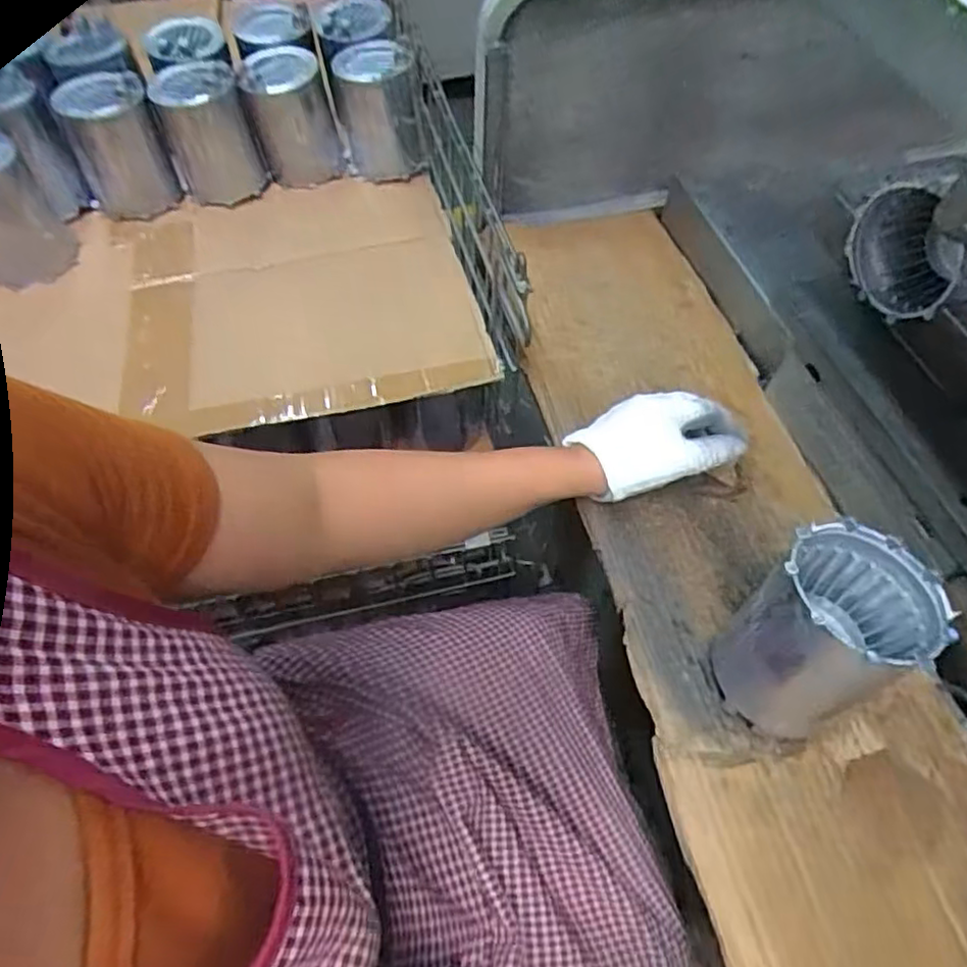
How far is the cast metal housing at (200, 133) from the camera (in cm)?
74.7
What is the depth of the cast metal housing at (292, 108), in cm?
77.6
